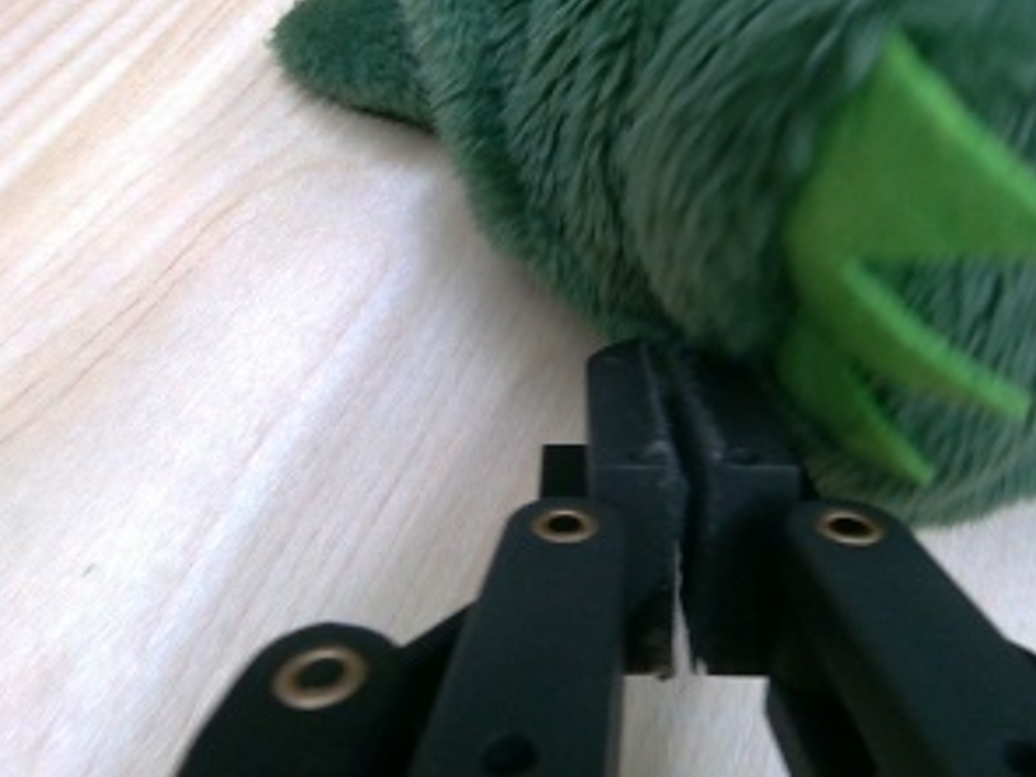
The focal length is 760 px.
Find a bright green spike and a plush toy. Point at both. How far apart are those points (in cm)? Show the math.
Bright green spike: pixel (820, 379), depth ≈ 8.3 cm
Plush toy: pixel (918, 257), depth ≈ 7.9 cm
Difference across the image ≈ 1.6 cm
Depth difference = 8.3 - 7.9 = 0.4 cm
Distance = √(difference across the image² + depth difference²) = √(1.6² + 0.4²) = 1.6 cm
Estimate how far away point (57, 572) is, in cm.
10.2
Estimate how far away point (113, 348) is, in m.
0.114
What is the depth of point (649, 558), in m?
0.077
